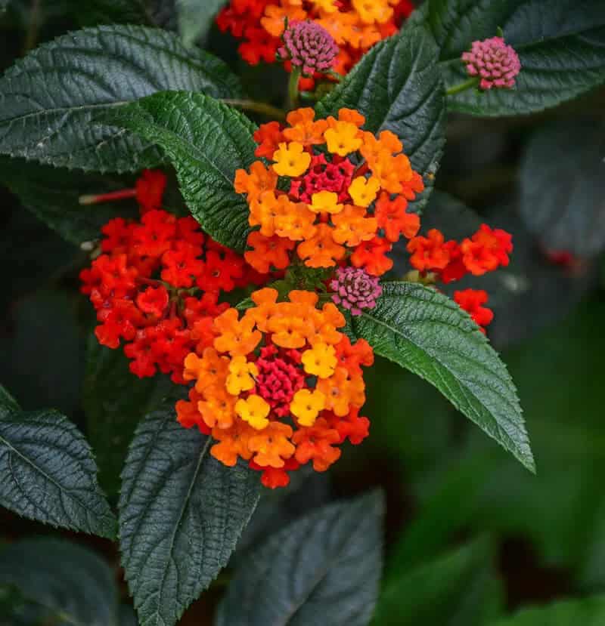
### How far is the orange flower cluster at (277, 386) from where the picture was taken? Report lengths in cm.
21.6

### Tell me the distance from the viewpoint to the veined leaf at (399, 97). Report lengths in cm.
24.5

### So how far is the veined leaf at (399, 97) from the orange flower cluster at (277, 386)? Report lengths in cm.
6.4

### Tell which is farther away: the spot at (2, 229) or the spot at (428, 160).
spot at (2, 229)

